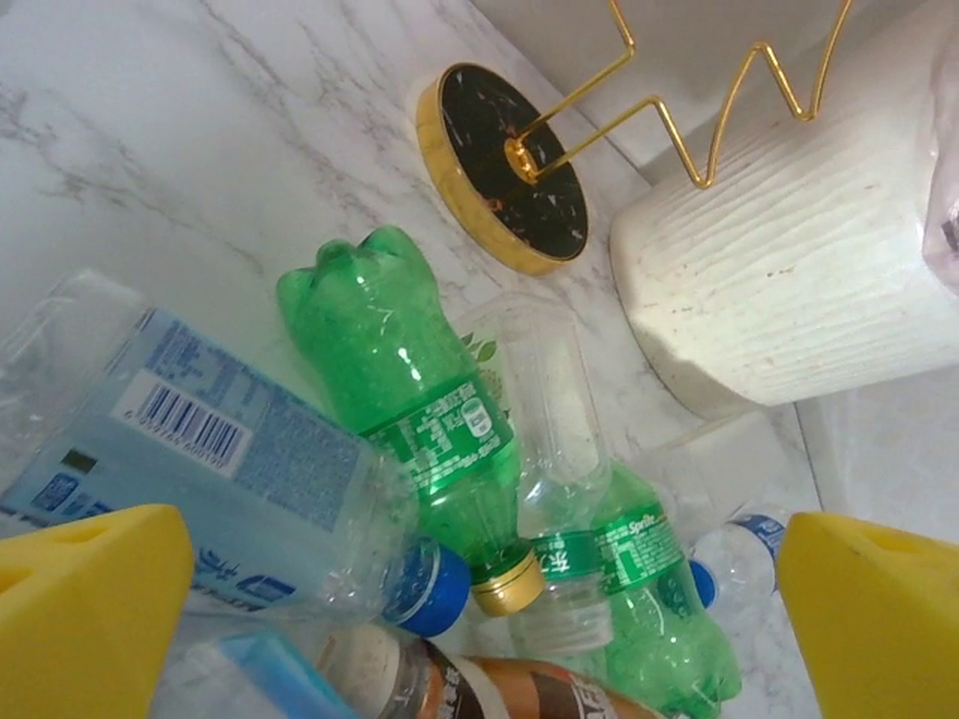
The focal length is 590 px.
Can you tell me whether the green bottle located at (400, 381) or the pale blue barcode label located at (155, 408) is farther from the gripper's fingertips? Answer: the green bottle
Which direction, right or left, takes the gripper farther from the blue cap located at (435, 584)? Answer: right
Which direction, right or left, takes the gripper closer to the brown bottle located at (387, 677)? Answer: left
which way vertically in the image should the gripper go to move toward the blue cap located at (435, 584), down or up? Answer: down
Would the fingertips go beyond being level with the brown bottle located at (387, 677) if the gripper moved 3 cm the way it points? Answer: no
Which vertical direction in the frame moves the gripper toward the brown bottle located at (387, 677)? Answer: down
